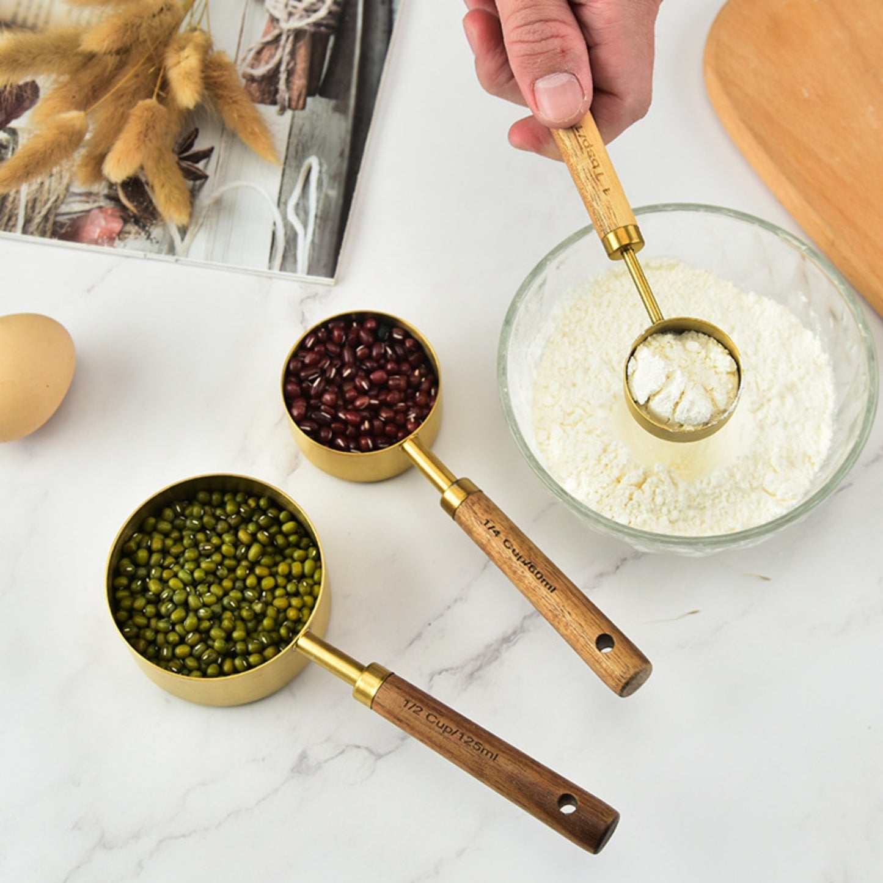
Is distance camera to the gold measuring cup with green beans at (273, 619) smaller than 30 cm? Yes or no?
No.
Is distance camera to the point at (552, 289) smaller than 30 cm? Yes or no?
No.
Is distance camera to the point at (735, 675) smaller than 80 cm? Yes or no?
Yes.
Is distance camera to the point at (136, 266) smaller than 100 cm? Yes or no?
Yes.
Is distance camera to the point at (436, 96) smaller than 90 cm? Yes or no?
Yes.
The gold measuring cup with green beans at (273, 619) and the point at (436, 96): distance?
Around 22.6 cm.
